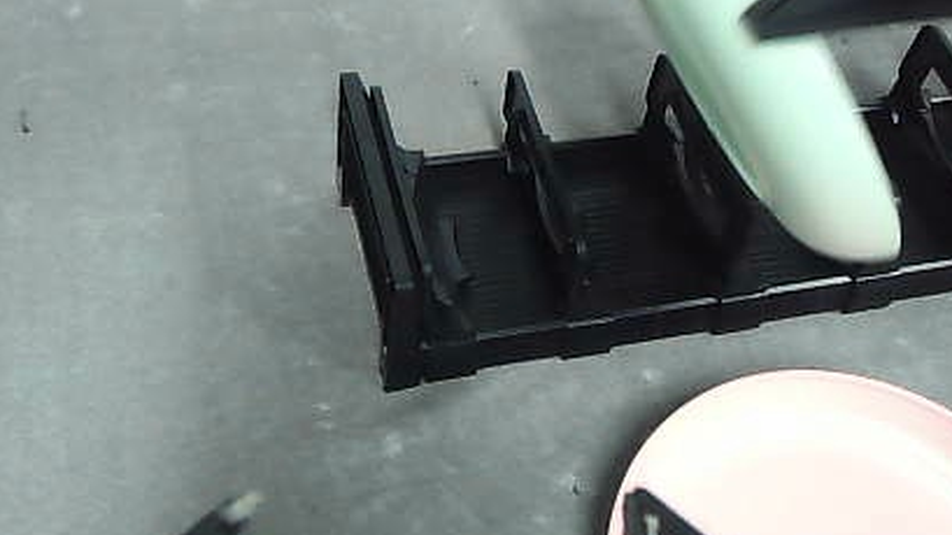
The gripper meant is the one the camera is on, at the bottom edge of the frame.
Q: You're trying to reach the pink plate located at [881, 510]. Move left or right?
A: right
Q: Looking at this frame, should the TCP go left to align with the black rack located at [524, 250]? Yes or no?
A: no
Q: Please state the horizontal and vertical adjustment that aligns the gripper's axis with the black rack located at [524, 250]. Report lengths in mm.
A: right 39 mm and down 94 mm
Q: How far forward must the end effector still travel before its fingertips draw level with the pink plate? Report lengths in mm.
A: 276 mm
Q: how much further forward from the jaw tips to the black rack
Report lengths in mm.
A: 369 mm
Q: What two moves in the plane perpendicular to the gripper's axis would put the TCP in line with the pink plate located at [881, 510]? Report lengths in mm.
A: right 182 mm and down 177 mm
